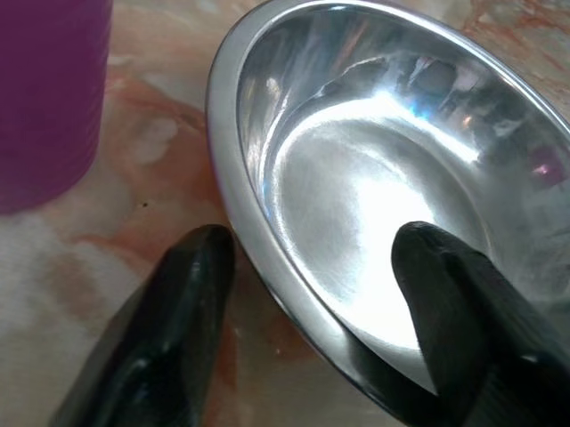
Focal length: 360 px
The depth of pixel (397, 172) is 17.1 cm.
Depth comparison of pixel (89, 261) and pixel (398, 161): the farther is pixel (398, 161).
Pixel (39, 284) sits 9.8 cm from the camera.
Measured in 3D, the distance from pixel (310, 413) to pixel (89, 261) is 8.0 cm.
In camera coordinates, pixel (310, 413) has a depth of 10.7 cm.
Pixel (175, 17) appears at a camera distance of 17.6 cm.
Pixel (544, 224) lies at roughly 16.1 cm from the camera.
